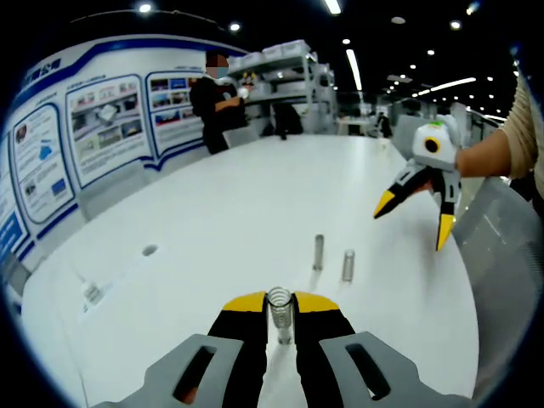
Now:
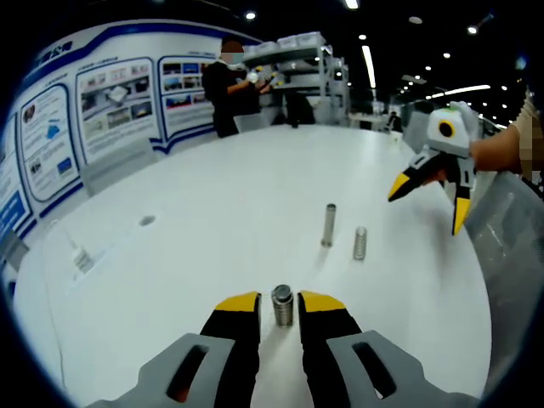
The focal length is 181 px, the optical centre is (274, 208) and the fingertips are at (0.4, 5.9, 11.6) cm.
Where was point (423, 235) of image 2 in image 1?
[410, 248]
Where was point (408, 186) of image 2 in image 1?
[393, 203]
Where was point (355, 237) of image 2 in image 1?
[344, 259]
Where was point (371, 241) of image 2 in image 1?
[358, 261]
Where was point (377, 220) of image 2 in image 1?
[365, 237]
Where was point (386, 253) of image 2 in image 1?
[374, 270]
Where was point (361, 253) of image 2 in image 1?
[349, 275]
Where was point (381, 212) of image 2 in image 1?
[368, 229]
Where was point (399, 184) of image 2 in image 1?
[385, 201]
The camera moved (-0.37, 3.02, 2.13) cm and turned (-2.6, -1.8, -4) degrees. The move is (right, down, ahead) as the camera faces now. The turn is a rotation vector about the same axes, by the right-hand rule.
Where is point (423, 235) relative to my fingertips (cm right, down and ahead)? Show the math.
Match in image 1: (410, 248)
Lens distortion: too large to triangulate
Estimated depth ≈ 21.4 cm
Right of the camera ≈ 23.8 cm
Down from the camera ≈ 4.4 cm
From the fingertips = (right, down, depth) - fingertips = (23.8, 4.4, 21.4) - (0.4, 5.9, 11.6) = (23.4, -1.5, 9.8) cm
If I closed now, would that point be between the fingertips? no
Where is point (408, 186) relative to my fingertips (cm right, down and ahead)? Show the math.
Match in image 1: (393, 203)
Lens distortion: too large to triangulate
Estimated depth ≈ 20.3 cm
Right of the camera ≈ 18.8 cm
Down from the camera ≈ -3.0 cm
From the fingertips = (right, down, depth) - fingertips = (18.8, -3.0, 20.3) - (0.4, 5.9, 11.6) = (18.4, -8.9, 8.7) cm
If I closed now, would that point be between the fingertips? no
